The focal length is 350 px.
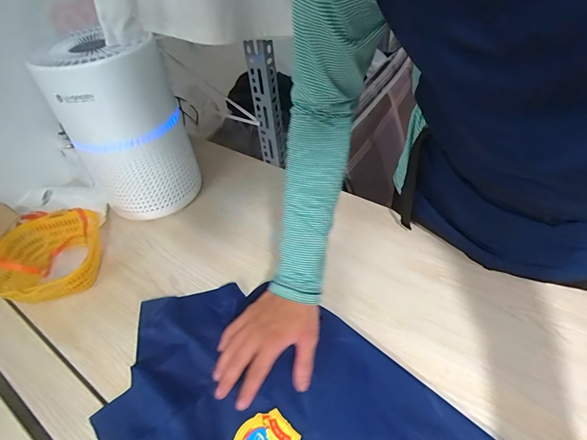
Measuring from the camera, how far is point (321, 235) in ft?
1.526

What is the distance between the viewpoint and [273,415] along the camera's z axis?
16.93 inches

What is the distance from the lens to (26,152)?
25.75 inches

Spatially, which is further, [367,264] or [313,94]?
[367,264]

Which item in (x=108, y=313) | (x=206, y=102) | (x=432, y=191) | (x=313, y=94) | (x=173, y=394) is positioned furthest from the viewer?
(x=206, y=102)

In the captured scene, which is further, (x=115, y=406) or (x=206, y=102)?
(x=206, y=102)

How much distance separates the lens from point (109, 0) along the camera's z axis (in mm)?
476

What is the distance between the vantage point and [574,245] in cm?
42.4

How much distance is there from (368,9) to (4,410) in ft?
2.135

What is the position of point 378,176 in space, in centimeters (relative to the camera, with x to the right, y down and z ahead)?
(23.0, -11.8, 94.2)

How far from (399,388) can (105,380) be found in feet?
1.291

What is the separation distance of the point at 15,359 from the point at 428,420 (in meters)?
0.573

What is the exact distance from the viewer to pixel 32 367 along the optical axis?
0.499m

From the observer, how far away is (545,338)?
47.1 centimetres

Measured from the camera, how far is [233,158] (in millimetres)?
800

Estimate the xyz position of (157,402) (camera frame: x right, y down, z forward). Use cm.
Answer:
(-17.3, 23.2, 44.3)

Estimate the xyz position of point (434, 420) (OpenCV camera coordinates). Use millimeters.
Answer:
(163, 232, 405)

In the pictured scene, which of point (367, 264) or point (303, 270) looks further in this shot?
point (367, 264)

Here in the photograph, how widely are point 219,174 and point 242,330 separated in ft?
1.330

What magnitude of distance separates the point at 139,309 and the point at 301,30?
1.516 ft

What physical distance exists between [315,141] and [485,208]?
9.85 inches

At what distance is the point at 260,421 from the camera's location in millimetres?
427

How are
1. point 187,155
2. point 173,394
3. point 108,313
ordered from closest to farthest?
point 173,394 < point 108,313 < point 187,155
